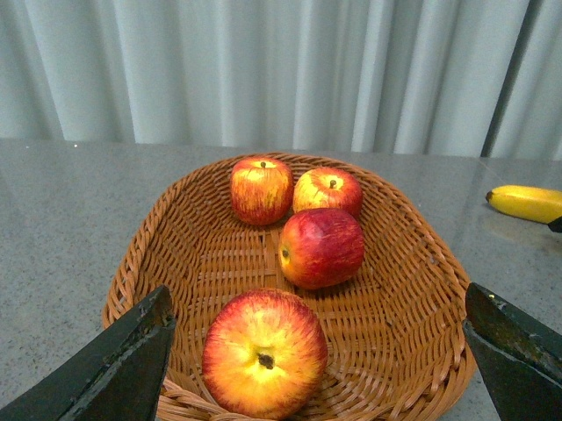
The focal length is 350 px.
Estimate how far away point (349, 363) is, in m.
0.241
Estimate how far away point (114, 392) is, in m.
0.068
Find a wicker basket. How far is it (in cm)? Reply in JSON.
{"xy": [400, 361], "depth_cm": 23.6}
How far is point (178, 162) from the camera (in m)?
0.589
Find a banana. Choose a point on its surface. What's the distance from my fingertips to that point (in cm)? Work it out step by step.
Where the fingertips would meet: at (311, 289), depth ≈ 10.2 cm
Banana: at (533, 203), depth ≈ 42.9 cm
Ahead = object depth − fingertip depth = 42.9 − 10.2 = 32.7 cm
Right of the fingertips ≈ 30.4 cm
Down from the fingertips ≈ -3.6 cm
Distance = √(ahead² + right² + down²) = √(32.7² + 30.4² + (-3.6)²) = 44.8 cm
